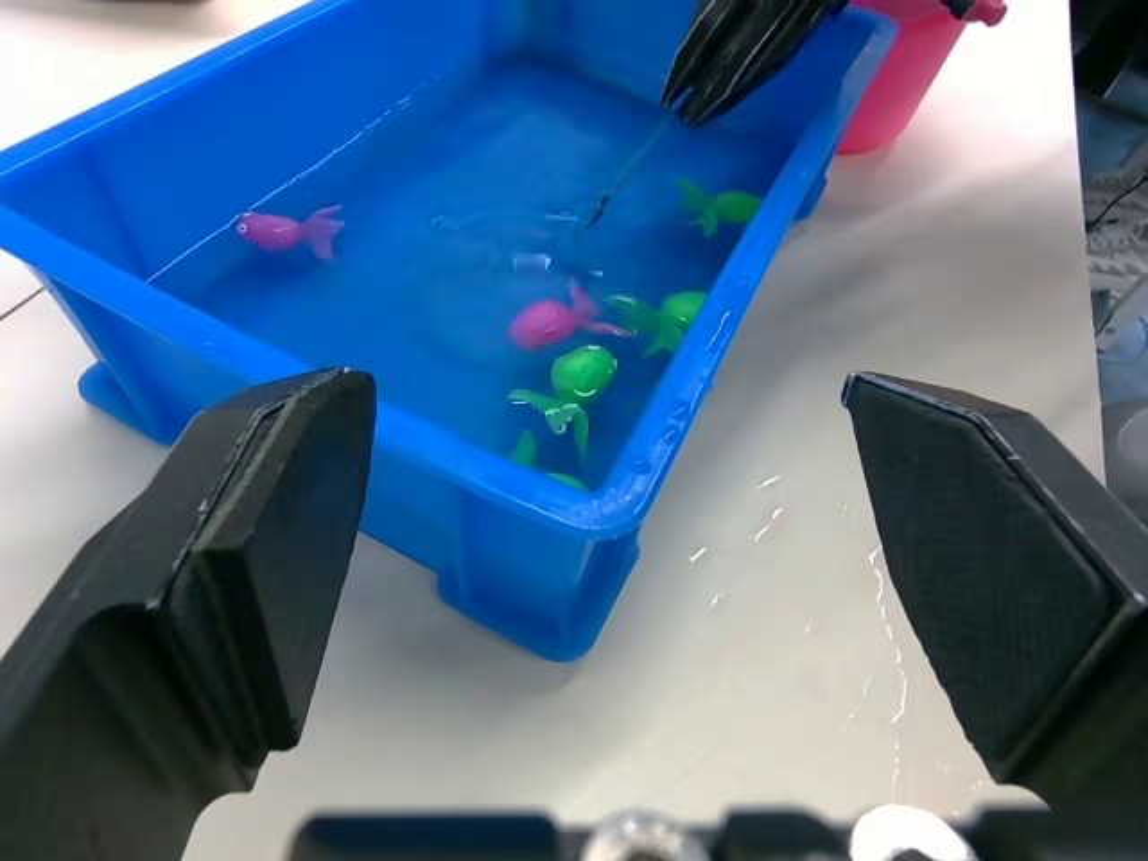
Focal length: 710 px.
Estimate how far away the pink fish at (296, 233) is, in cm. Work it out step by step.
Real size ≈ 3.3 cm
Opposite edges: (239, 233), (334, 233)
Apparent size = 334 − 239 = 95 px
Distance = focal length × real size / apparent size = 710 × 3.3 / 95 = 24.7 cm
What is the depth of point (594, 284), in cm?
27.0
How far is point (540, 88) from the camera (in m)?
0.355
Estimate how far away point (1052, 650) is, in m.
0.061
